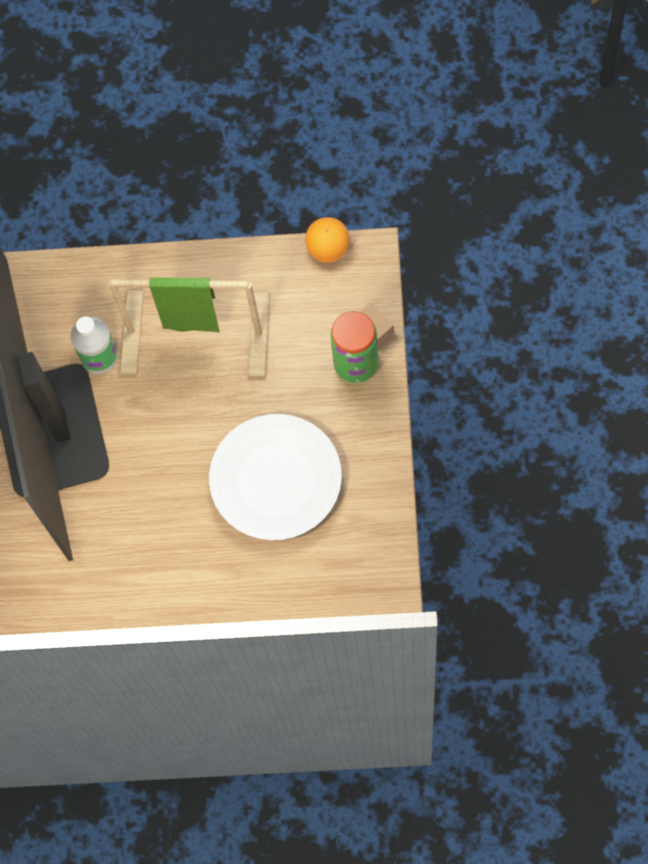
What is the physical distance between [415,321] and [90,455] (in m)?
1.07

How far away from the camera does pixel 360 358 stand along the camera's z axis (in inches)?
115.52

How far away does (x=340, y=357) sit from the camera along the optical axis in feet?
9.66

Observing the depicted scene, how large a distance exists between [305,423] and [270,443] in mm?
69

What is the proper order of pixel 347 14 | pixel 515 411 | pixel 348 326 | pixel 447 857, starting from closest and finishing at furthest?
pixel 348 326, pixel 447 857, pixel 515 411, pixel 347 14

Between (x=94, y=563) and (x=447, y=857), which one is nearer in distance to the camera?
(x=94, y=563)

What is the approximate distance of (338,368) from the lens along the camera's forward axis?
300.5 cm

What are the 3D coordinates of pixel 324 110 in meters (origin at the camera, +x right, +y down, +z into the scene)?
(0.001, -0.745, 4.035)

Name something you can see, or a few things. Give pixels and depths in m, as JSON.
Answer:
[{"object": "monitor", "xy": [58, 416], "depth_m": 2.924}, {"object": "bottle", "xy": [94, 345], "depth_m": 2.975}]

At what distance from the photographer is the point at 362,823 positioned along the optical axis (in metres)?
3.48

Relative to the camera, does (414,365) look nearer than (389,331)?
No

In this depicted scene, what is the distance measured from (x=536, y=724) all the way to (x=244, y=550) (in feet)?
2.95

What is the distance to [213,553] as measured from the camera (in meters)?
2.95

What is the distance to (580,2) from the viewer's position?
409.8 cm

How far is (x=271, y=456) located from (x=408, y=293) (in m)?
0.97

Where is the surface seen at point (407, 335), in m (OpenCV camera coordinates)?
(0.185, -0.212, 3.833)

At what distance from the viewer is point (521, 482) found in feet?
12.15

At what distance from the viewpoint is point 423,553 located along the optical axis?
144.19 inches
